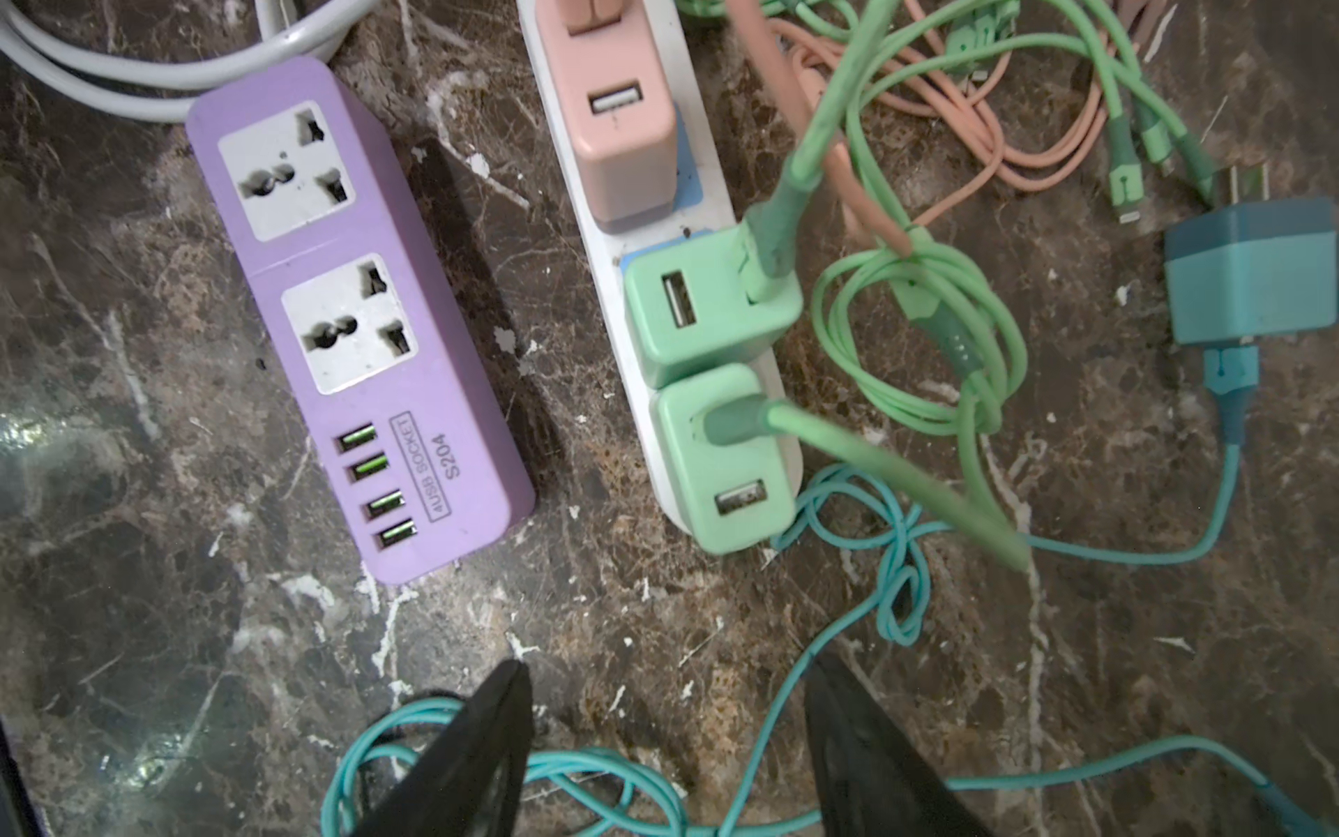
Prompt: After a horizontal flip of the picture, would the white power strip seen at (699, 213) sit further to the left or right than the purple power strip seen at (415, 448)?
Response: left

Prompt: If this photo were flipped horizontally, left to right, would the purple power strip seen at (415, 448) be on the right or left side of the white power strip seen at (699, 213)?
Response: right

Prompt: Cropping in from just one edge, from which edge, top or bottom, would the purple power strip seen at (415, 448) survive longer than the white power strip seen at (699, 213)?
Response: top

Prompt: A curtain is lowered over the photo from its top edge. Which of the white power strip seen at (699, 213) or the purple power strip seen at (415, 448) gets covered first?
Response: the white power strip

